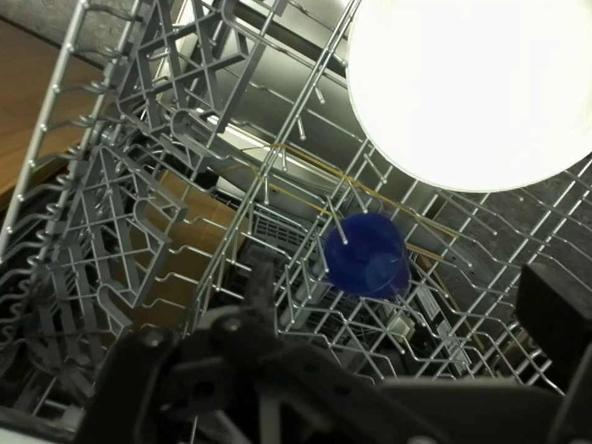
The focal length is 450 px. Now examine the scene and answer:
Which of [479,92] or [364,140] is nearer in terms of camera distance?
[479,92]

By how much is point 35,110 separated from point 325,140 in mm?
383

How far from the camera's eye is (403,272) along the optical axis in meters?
0.420

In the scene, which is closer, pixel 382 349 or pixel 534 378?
pixel 534 378

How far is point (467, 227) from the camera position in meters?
0.488

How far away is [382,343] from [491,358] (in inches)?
5.11

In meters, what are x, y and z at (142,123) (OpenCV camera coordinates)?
(-0.102, -0.066, 0.303)

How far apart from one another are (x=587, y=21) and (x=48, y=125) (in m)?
0.318

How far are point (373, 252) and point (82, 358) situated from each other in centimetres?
25.6

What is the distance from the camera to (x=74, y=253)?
0.347 meters

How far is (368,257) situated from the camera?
412 millimetres

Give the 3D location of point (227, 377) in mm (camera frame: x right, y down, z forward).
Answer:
(-17, 39, 113)

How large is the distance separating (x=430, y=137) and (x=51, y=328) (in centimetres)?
33.3

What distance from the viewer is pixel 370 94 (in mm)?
329

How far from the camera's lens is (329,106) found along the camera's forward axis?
0.421m

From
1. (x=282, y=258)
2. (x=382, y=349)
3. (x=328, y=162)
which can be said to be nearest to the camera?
(x=328, y=162)

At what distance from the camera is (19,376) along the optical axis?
415 millimetres

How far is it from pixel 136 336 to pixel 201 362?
0.017 metres

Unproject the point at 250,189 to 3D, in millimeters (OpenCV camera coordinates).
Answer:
(-45, -33, 448)

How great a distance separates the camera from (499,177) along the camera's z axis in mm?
325

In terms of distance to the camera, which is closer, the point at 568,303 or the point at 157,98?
the point at 568,303

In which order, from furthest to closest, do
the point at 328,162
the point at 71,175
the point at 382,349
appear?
the point at 382,349, the point at 328,162, the point at 71,175

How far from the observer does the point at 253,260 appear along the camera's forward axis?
50.1 centimetres
